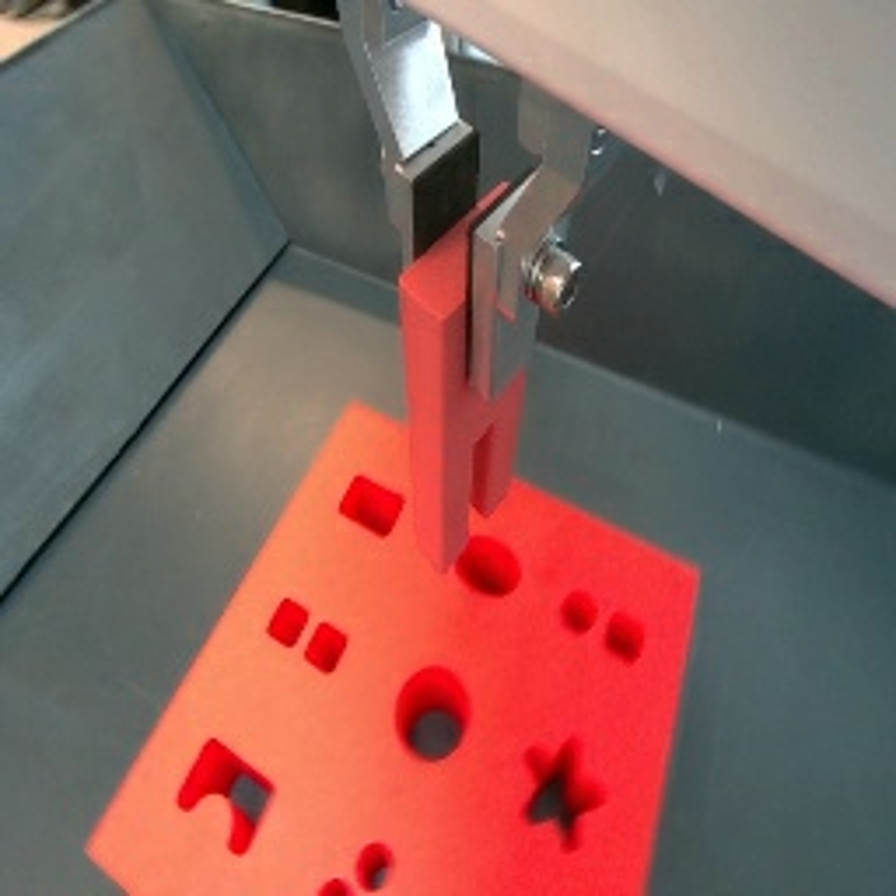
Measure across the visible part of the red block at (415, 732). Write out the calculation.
True span: about 22.7 cm
Edge pixels: (215, 632), (650, 850)
Span in pixels = sqrt((650 - 215)^2 + (850 - 632)^2) = 487 px
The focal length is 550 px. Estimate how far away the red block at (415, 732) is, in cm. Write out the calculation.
Depth = focal length * true span / span in pixels = 550 * 22.7 / 487 = 25.6 cm
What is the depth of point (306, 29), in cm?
42.8
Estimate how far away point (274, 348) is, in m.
0.462
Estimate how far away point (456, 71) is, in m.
0.388
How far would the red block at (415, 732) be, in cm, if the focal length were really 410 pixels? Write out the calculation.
Depth = focal length * true span / span in pixels = 410 * 22.7 / 487 = 19.1 cm
